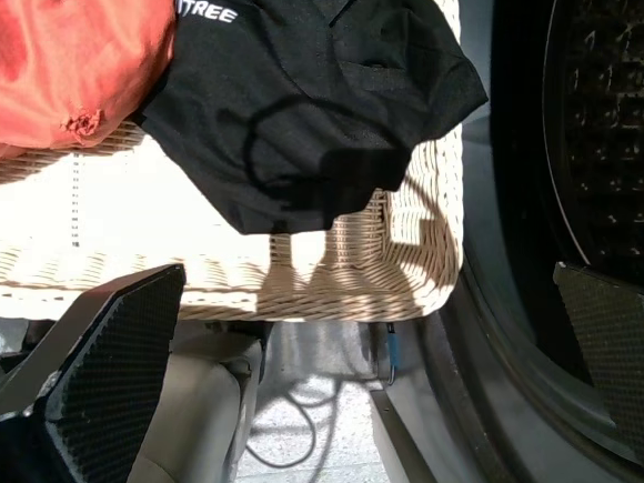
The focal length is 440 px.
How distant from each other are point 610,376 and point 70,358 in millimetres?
100

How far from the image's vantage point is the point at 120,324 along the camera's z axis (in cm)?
7.7

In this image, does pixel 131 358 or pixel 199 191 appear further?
pixel 199 191

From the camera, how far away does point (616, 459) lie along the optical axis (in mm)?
157

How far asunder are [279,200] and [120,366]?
21.3cm

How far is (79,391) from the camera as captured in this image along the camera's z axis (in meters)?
0.066

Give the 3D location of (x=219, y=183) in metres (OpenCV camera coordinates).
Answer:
(-0.065, -0.037, 0.280)

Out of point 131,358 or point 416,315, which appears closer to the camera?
point 131,358

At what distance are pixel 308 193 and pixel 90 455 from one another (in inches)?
8.89

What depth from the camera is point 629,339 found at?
0.275ft

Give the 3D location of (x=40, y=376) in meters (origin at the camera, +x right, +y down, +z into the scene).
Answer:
(-0.040, 0.019, 0.062)

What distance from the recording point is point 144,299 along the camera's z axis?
0.280ft

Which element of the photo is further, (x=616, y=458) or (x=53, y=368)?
(x=616, y=458)

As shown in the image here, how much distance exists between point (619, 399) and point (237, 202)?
23.8 centimetres

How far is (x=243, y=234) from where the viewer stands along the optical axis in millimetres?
300

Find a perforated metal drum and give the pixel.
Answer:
(630, 137)

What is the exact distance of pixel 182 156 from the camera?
0.904 ft

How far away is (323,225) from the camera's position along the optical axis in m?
0.299
